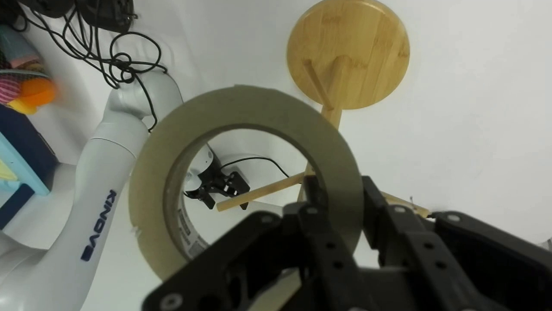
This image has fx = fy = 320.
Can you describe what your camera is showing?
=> A black gripper holds a roll of beige tape over a white surface, with a wooden stand with a round end, a white robot arm and some black cables in view.
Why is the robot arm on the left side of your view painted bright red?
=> It isn't red; the arm on the left is white.
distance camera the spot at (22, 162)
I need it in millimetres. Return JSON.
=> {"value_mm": 771}
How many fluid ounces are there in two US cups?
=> Two US cups hold 16 US fluid ounces.
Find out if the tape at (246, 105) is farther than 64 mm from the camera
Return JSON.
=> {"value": true}
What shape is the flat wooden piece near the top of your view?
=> Round, like a disc
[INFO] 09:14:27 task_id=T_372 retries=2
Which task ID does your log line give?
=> T_372
